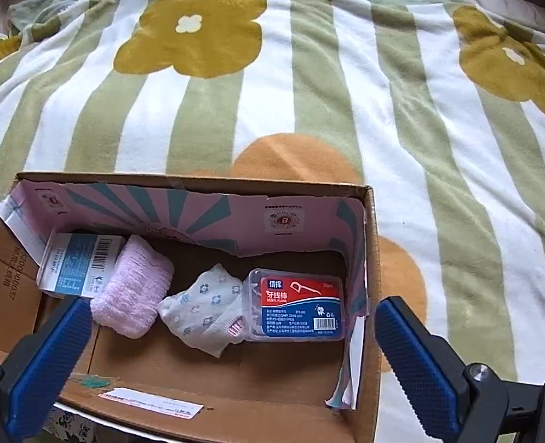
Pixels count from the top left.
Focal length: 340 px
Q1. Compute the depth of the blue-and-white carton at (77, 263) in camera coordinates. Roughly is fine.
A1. ~0.28m

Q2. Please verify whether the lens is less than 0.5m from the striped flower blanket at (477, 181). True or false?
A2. True

